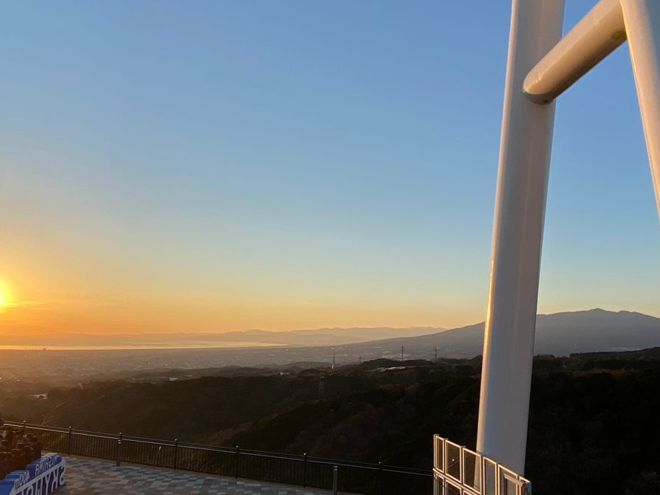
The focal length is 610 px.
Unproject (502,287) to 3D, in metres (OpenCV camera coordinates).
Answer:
(3.55, 0.85, 12.05)

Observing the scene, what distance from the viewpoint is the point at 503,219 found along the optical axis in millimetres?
12234

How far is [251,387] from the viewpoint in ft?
213

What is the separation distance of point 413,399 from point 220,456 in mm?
18939

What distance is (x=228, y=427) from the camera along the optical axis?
184ft

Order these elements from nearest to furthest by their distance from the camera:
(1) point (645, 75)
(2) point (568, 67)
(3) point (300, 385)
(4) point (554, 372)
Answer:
(1) point (645, 75) → (2) point (568, 67) → (4) point (554, 372) → (3) point (300, 385)

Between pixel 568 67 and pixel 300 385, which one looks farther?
pixel 300 385

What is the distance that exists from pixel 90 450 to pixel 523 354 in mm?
15852

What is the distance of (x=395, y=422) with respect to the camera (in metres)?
41.6

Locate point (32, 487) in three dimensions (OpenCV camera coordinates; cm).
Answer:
(-683, 563, 1446)

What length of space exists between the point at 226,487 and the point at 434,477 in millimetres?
5941

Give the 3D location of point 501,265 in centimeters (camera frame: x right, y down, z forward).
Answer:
(355, 40, 1214)

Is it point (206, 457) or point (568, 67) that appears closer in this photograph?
point (568, 67)

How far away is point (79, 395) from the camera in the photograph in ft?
240

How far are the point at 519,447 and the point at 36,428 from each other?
55.7 feet

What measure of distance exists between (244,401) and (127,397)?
47.2 ft

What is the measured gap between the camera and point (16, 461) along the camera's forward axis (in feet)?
49.9

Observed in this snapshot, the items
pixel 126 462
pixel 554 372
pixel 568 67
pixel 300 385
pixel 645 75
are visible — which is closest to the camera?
pixel 645 75

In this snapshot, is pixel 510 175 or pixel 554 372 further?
pixel 554 372

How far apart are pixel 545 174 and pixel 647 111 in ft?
17.8

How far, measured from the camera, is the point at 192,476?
58.2ft

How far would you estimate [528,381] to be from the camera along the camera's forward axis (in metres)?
12.1

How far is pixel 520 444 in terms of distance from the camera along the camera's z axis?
1172cm
